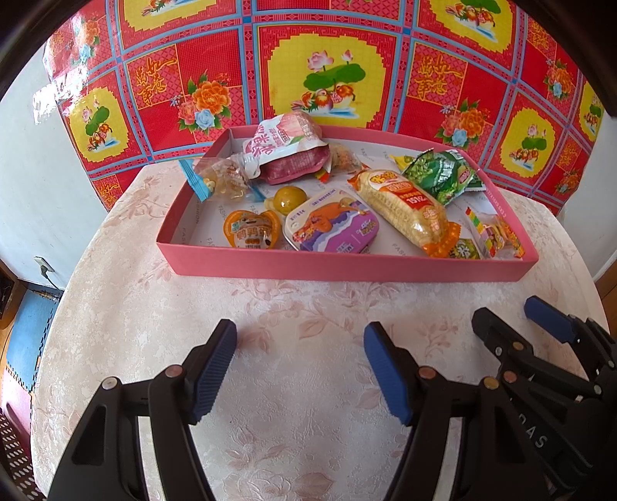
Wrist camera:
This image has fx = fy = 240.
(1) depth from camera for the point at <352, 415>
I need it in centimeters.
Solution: 10 cm.
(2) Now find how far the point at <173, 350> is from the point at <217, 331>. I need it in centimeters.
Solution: 4 cm.
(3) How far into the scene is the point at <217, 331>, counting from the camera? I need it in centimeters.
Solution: 10 cm.
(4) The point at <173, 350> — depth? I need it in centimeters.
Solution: 11 cm.
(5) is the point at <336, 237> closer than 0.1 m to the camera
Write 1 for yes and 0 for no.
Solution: 0
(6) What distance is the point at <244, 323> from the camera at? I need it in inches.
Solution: 5 in.
